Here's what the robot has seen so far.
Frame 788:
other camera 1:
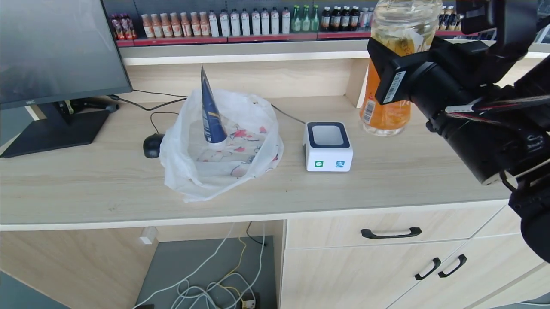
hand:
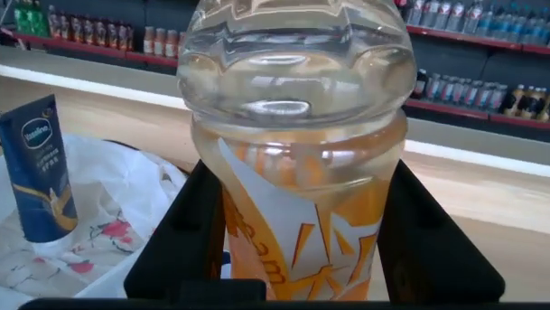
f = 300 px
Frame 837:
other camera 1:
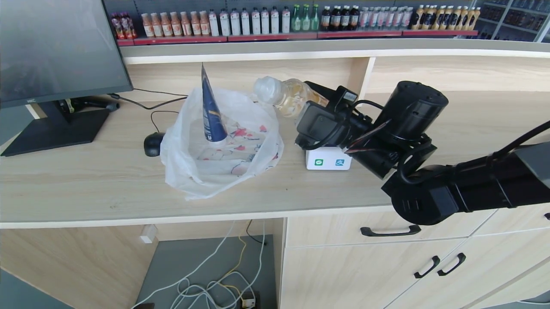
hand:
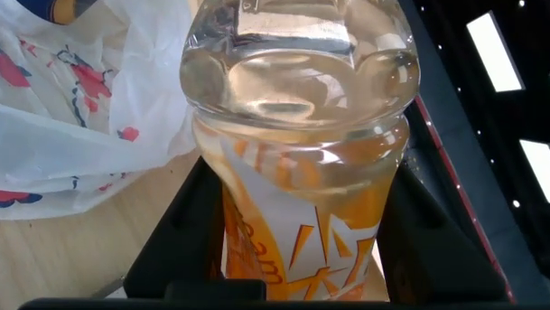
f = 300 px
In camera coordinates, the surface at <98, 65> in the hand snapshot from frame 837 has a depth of 27.5 centimeters.
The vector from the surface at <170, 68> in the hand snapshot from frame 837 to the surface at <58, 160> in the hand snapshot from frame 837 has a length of 19.2 centimeters.
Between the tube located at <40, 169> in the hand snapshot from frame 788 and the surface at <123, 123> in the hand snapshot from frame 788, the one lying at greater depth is the surface at <123, 123> in the hand snapshot from frame 788.
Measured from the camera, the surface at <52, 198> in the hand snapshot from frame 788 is 34.2 centimeters away.
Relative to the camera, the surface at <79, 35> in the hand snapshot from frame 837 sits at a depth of 26.5 centimeters.
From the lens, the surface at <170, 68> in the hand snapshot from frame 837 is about 31.3 centimeters away.
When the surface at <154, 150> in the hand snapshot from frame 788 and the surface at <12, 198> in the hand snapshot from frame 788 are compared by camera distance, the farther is the surface at <154, 150> in the hand snapshot from frame 788.
